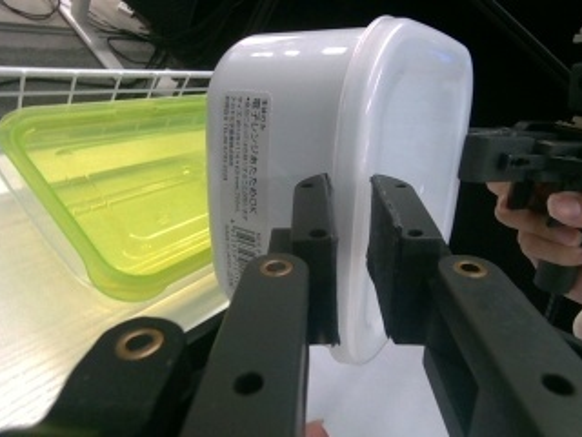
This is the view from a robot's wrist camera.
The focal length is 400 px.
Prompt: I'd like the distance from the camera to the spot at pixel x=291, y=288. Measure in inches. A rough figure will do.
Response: 3

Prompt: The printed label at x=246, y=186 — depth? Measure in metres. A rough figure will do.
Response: 0.16

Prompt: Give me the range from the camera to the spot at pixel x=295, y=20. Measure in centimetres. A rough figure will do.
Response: 133

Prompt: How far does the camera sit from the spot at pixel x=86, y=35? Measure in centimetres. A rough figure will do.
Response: 167

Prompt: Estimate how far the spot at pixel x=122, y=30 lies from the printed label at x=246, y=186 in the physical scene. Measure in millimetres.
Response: 2001

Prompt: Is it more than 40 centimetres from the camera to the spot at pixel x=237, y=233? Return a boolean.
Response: False

